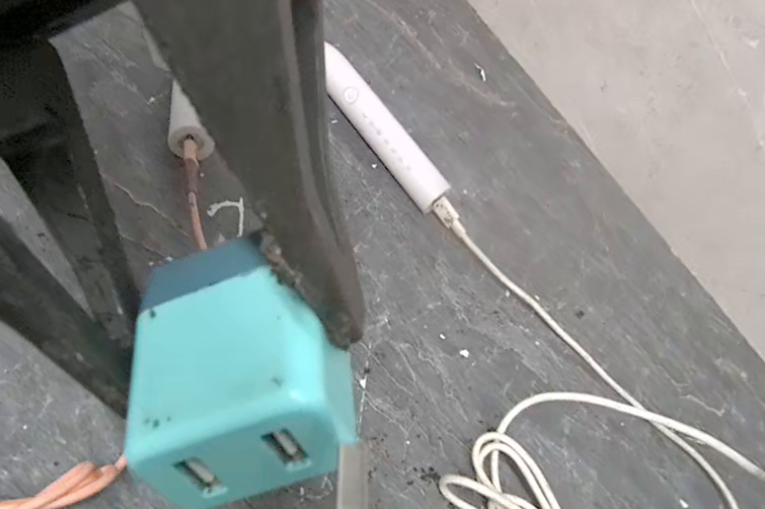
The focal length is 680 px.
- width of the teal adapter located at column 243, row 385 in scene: 39 mm
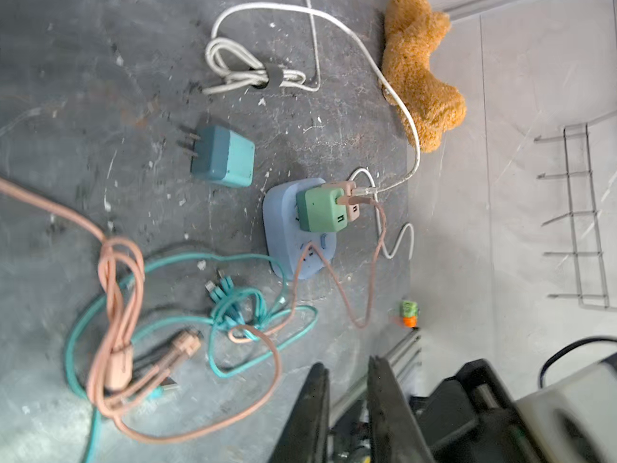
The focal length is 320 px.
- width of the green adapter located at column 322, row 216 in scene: 51 mm
